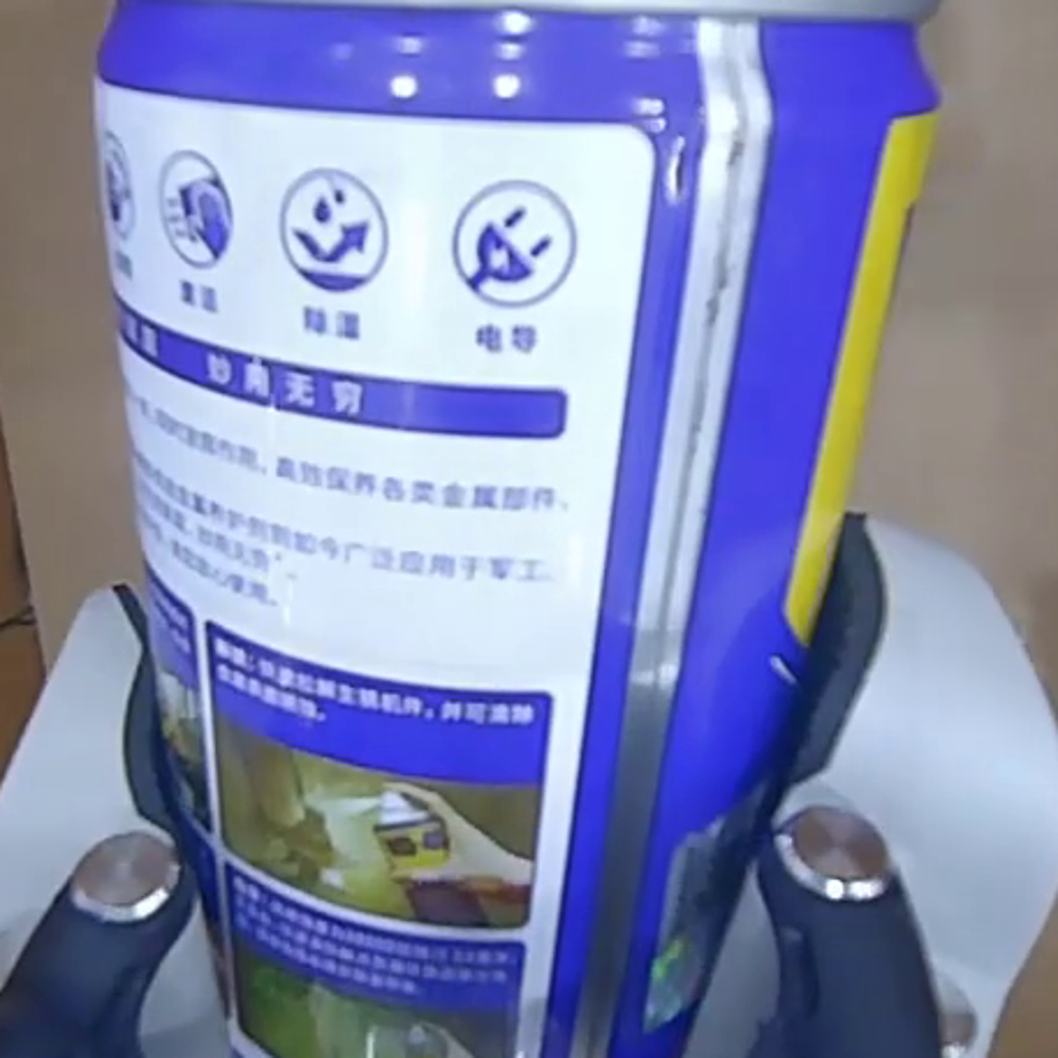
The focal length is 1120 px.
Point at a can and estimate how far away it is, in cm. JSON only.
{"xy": [510, 121], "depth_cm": 6.4}
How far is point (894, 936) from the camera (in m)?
0.08
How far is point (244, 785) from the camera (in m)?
0.10
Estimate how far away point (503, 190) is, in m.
0.07
